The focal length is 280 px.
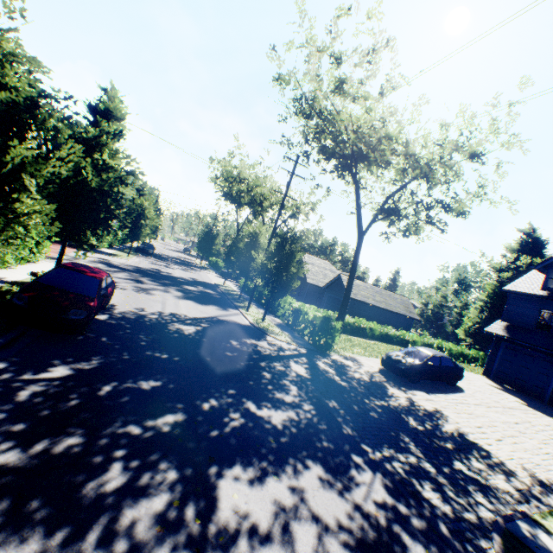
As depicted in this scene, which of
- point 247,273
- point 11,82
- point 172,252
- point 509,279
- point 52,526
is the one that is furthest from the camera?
point 172,252

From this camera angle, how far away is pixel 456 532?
5.33 m

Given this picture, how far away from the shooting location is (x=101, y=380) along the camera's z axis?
6469mm

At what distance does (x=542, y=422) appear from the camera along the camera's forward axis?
13.2 meters

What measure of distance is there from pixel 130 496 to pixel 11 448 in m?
1.95

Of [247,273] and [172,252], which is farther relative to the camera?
[172,252]

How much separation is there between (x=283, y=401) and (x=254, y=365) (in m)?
2.38

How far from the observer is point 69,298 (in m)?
8.09

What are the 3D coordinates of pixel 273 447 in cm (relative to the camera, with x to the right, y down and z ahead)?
(-7, 376, 609)

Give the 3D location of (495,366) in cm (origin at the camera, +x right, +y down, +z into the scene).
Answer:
(1664, 686, 2100)

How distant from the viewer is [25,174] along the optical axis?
16.9 ft

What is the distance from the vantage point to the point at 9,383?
5.42 m

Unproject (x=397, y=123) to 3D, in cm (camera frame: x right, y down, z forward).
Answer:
(748, -946, 1705)

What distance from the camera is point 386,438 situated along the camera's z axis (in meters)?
8.15

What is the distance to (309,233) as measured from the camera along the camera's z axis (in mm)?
33844

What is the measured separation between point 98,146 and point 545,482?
63.9 ft

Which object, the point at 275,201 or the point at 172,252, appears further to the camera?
the point at 172,252

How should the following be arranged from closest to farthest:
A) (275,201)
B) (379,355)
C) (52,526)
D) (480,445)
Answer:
1. (52,526)
2. (480,445)
3. (379,355)
4. (275,201)

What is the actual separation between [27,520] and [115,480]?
1021 mm

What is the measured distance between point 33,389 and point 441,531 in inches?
329

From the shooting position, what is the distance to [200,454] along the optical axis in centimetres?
520

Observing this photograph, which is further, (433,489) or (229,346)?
(229,346)

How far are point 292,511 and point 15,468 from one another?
415 cm
